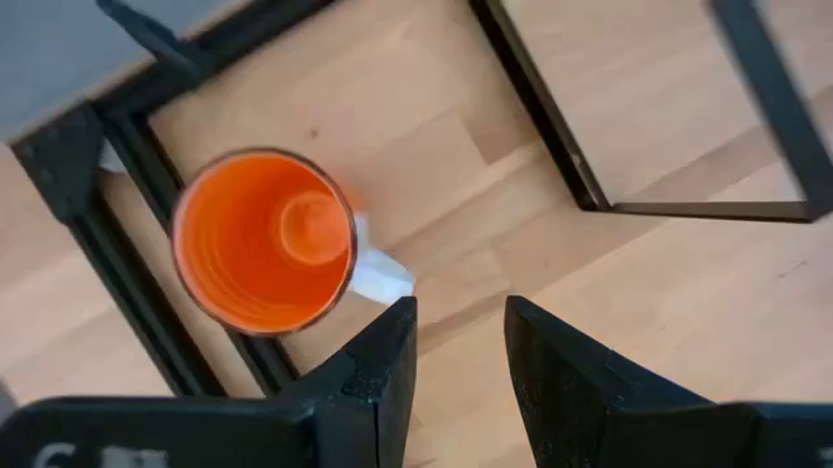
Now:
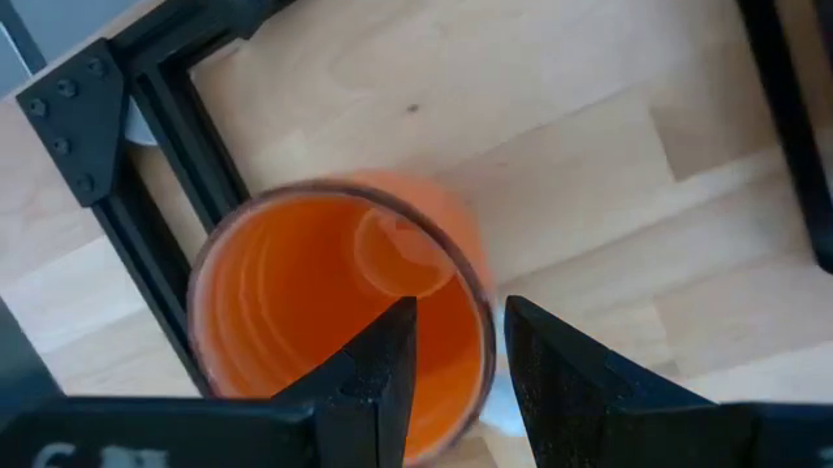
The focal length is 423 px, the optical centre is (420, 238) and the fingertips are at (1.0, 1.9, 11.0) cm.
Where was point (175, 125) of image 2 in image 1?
[140, 157]
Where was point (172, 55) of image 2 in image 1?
[139, 108]
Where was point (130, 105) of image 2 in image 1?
[105, 144]
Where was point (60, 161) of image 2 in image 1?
[44, 190]
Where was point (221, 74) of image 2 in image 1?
[175, 120]
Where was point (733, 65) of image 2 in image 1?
[502, 92]
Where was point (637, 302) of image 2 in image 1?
[479, 249]
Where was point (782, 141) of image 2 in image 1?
[541, 135]
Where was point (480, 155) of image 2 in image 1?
[363, 160]
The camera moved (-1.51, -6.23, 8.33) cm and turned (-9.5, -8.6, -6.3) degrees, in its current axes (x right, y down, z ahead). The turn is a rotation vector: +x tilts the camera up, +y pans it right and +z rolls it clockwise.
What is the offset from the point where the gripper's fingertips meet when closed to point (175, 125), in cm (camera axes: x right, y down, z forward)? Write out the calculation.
Same point in image 1: (140, 157)
Lens distortion: small
Corrected for the turn = (140, 157) rotated by (9.5, 8.6, 6.3) degrees = (226, 65)
Parallax in y = 65 - 125 = -60 px
Pixels from centre = 65 - 238 = -173 px
Depth = (focal length * move down - pixels from centre * move ahead) / parallax = (423 * (-6.23) - (-173) * 8.33) / (-60) = (-2635.29 - (-1441.09)) / (-60) = -1194.2 / (-60) = 19.9 cm
Right of the camera = (x - centre x) * depth / focal length = (175 - 420) * 19.9 / 423 = -11.5 cm
Down from the camera = (y - centre y) * depth / focal length = (125 - 238) * 19.9 / 423 = -5.3 cm
From the fingertips = (right, down, depth) - fingertips = (-11.5, -5.3, 19.9) - (1.0, 1.9, 11.0) = (-12.5, -7.2, 8.9) cm
Is that point where the fingertips would close? no
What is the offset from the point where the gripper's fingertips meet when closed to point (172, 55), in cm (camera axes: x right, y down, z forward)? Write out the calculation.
Same point in image 1: (139, 108)
Lens distortion: small
Corrected for the turn = (139, 108) rotated by (9.5, 8.6, 6.3) degrees = (226, 14)
Parallax in x = 226 - 172 = 54 px
Pixels from centre = 226 - 420 = -194 px
Depth = (focal length * move right - pixels from centre * move ahead) / parallax = (423 * (-1.51) - (-194) * 8.33) / 54 = (-638.73 - (-1616.02)) / 54 = 977.29 / 54 = 18.1 cm
Right of the camera ~ -10.7 cm
Down from the camera ~ -8.0 cm
From the fingertips = (right, down, depth) - fingertips = (-10.7, -8.0, 18.1) - (1.0, 1.9, 11.0) = (-11.7, -9.9, 7.1) cm
Is that point where the fingertips would close? no
